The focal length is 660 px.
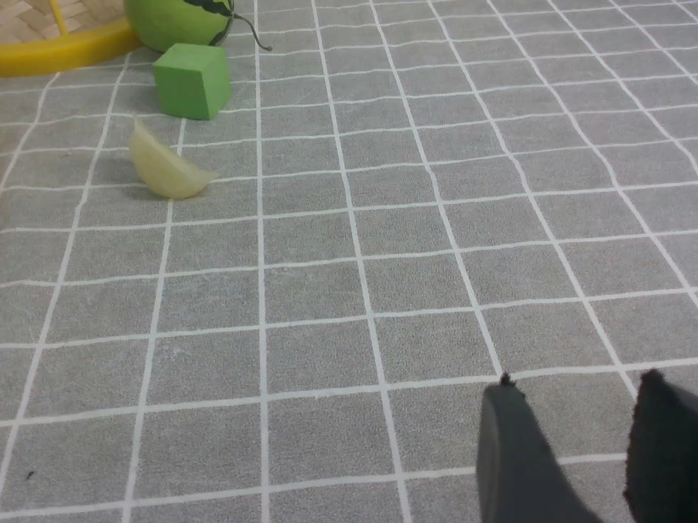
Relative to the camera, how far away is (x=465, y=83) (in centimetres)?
46.5

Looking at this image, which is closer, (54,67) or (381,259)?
(381,259)

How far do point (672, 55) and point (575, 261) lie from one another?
251 millimetres

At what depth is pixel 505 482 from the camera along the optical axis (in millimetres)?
87

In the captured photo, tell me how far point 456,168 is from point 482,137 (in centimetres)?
3.8

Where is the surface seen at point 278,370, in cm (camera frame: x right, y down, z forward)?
(-3.0, 4.6, 27.8)

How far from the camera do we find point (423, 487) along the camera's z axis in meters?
0.238

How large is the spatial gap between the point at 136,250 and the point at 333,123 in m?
0.160

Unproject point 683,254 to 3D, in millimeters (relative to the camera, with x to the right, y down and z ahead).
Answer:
(162, -3, 331)

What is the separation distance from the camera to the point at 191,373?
27.7cm

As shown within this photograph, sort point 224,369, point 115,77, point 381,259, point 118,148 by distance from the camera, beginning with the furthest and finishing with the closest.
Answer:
point 115,77 > point 118,148 > point 381,259 > point 224,369

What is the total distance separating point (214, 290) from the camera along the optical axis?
0.315 metres

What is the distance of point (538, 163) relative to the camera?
391 mm

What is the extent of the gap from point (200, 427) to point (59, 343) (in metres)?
0.083

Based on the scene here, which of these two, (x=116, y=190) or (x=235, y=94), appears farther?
(x=235, y=94)

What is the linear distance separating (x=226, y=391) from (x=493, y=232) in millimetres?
161

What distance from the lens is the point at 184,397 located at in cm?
26.8

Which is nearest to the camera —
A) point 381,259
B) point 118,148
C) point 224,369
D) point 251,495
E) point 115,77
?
point 251,495

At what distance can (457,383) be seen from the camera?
273 millimetres

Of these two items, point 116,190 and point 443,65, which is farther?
point 443,65

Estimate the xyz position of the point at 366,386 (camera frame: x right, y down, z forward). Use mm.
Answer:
(7, 52, 272)

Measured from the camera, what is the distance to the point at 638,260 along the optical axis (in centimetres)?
32.7
